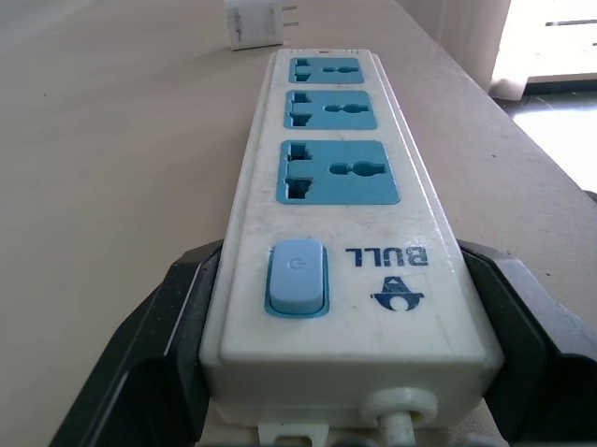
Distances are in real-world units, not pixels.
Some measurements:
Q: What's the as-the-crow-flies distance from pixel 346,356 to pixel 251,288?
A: 2 cm
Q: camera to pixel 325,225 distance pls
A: 9 cm
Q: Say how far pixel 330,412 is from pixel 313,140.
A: 8 cm
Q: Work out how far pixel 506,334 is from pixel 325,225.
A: 4 cm
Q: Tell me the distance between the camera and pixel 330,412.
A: 8 cm
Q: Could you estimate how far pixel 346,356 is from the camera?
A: 6 cm
